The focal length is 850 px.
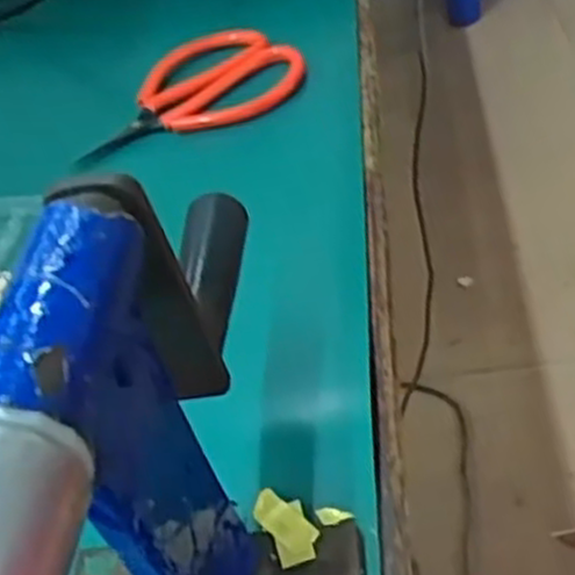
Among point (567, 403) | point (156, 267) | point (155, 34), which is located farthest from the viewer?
point (567, 403)

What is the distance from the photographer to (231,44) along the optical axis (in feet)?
1.439

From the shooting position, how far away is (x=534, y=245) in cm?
134.6

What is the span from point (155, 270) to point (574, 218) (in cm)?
133.3

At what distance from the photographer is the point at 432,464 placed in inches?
39.61

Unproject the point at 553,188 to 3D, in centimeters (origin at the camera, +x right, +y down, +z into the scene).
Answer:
(47.1, -17.5, 148.2)

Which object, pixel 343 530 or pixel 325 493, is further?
pixel 325 493

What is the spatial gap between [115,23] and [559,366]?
2.765 ft

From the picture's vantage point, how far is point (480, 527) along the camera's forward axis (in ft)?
3.172

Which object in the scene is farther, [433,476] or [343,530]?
[433,476]

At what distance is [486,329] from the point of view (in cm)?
121.7

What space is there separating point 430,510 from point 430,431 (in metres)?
0.113

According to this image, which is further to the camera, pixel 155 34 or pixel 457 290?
pixel 457 290

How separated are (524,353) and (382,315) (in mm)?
931

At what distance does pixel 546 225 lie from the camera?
4.584 feet

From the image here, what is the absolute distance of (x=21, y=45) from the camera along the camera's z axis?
50.9cm

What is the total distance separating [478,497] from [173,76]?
28.94 inches

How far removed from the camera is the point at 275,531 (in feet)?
0.782

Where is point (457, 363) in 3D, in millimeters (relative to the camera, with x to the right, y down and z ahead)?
(239, 106, 1187)

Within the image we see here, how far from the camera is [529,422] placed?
109.0cm

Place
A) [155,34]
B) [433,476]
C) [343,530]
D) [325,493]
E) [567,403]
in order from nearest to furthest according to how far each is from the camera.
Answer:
1. [343,530]
2. [325,493]
3. [155,34]
4. [433,476]
5. [567,403]

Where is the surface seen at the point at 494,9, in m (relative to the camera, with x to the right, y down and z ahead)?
(0.435, -0.584, 1.775)
